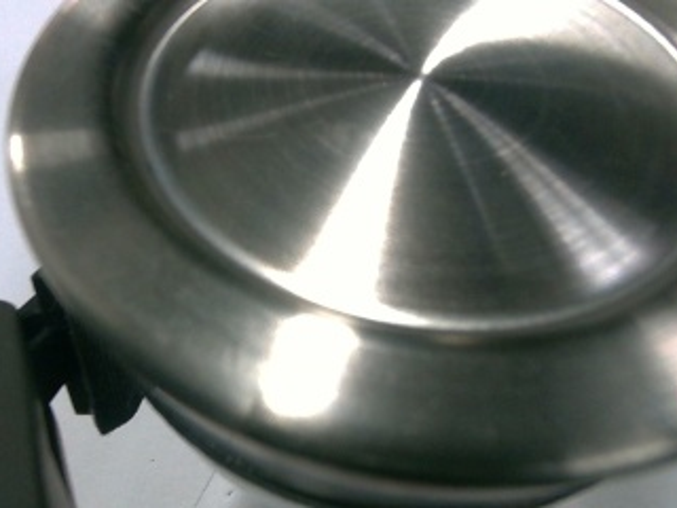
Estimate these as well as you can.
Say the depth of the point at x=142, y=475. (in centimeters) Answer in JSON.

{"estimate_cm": 15.9}

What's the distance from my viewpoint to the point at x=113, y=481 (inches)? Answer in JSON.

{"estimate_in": 6.2}

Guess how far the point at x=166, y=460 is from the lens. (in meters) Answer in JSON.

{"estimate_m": 0.162}

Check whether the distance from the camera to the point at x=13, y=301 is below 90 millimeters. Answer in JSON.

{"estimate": false}

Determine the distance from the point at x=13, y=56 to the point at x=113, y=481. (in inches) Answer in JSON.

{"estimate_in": 9.7}

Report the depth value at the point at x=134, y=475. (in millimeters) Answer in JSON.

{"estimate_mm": 159}

